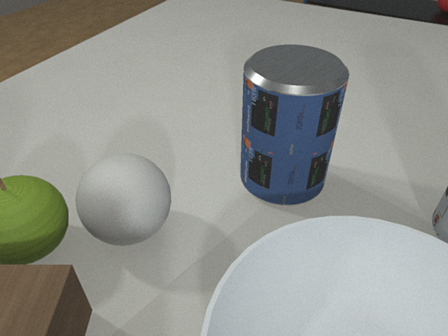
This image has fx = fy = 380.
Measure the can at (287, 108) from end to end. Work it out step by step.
True size ≈ 12.5 cm
Edges: (266, 201), (302, 44)
Size in pixels = √((302 - 266)² + (201 - 44)²) = 161 px
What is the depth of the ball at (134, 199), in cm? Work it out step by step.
True size ≈ 6.3 cm
Edges: (75, 199), (171, 199)
Size in pixels = 171 - 75 = 96 px
Depth = focal length · true size / size in pixels = 380 · 6.3 / 96 = 24.9 cm
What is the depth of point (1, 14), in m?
2.463
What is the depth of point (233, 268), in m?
0.219
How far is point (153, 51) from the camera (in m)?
0.550
